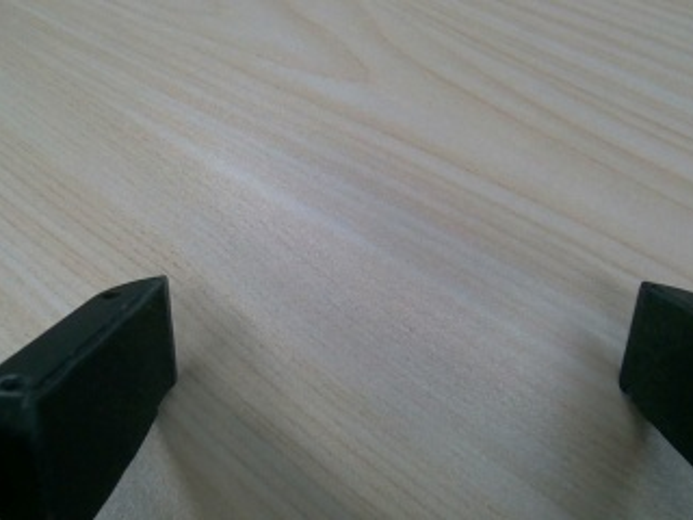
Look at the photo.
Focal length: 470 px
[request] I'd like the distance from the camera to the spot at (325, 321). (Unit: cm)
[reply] The depth is 10.5 cm.
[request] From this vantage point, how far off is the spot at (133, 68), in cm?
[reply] Close to 14.1 cm.
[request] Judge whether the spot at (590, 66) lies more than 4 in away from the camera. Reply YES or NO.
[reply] YES
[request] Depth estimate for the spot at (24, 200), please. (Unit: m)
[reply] About 0.120 m.
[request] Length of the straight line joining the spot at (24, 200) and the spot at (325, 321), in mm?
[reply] Around 84 mm.
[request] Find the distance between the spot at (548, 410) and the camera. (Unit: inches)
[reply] It's roughly 3.8 in from the lens.
